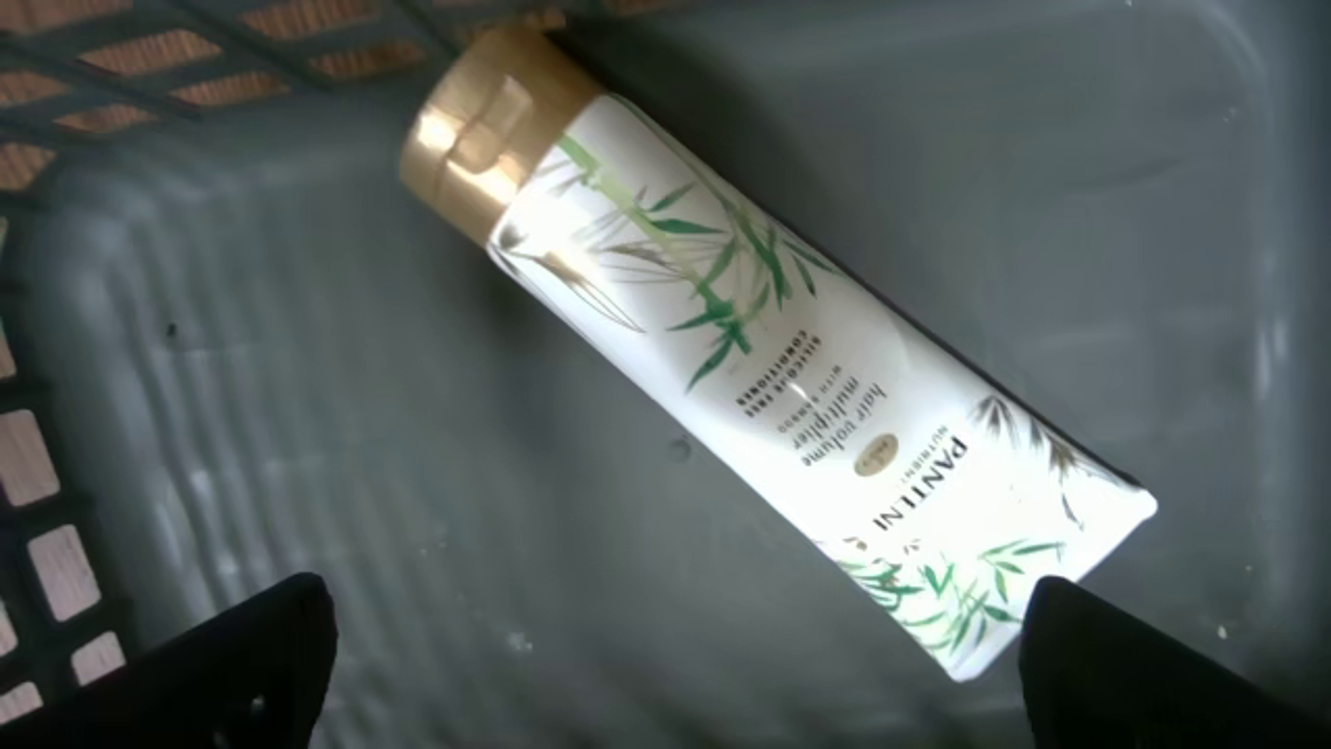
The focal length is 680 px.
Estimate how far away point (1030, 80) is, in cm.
17.8
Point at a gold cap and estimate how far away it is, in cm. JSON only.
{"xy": [510, 94], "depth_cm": 14.1}
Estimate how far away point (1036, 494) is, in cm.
17.8
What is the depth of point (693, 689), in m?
0.22
